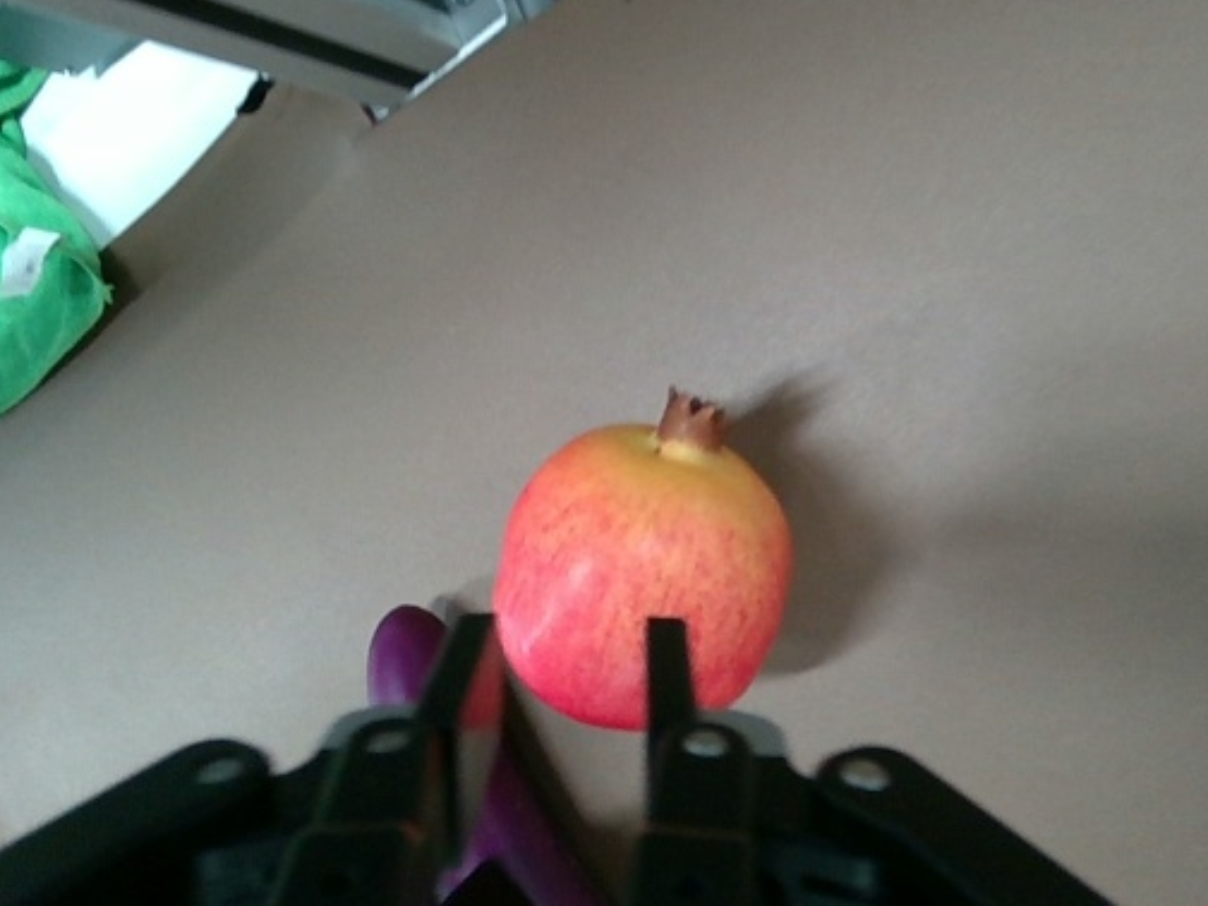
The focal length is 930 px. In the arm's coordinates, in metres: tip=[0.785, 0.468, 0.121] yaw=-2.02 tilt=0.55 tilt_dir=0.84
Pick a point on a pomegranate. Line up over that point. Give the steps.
Pomegranate: pixel (641, 523)
Spot straight below the gripper: (693, 607)
Gap right in the picture ≈ -0.011 m
Gap up in the picture ≈ 0.018 m
Picture right, in the arm's axes = (cos(yaw), sin(yaw)) = (cos(-2.02), sin(-2.02)) = (-0.434, -0.901)
Picture up, in the arm's axes = (-sin(yaw), cos(yaw)) = (0.901, -0.434)
Move = gap right × picture right + gap up × picture up = -0.011 × (-0.434, -0.901) + 0.018 × (0.901, -0.434) = (0.021, 0.002) m
New position = tip + move = (0.785, 0.468) + (0.021, 0.002) = (0.806, 0.470) m
Distance to move = √(0.021² + 0.002²) = 0.021 m
Lined up already (within 0.02 m)? 0.021 ≥ 0.02, so no
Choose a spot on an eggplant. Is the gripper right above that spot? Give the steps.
Eggplant: pixel (518, 835)
Spot straight below the gripper: (693, 607)
Gap right in the picture ≈ -0.078 m
Gap up in the picture ≈ -0.087 m
Picture right, in the arm's axes = (cos(yaw), sin(yaw)) = (cos(-2.02), sin(-2.02)) = (-0.434, -0.901)
Picture up, in the arm's axes = (-sin(yaw), cos(yaw)) = (0.901, -0.434)
Move = gap right × picture right + gap up × picture up = -0.078 × (-0.434, -0.901) + (-0.087) × (0.901, -0.434) = (-0.045, 0.108) m
New position = tip + move = (0.785, 0.468) + (-0.045, 0.108) = (0.740, 0.576) m
Distance to move = √((-0.045)² + 0.108²) = 0.117 m
Lined up (within 0.02 m)? 0.117 ≥ 0.02, so no
